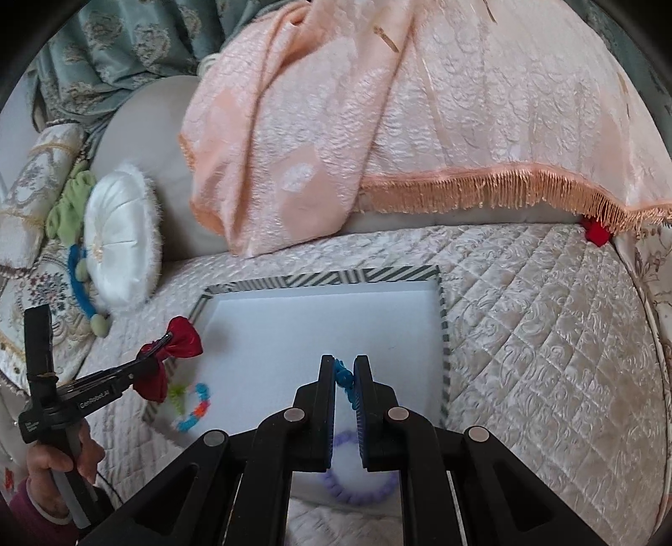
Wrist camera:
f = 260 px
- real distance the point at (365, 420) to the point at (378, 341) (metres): 0.181
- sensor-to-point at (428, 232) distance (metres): 0.345
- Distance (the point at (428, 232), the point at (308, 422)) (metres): 0.332
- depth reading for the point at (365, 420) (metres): 0.073
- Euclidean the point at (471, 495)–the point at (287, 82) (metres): 0.452
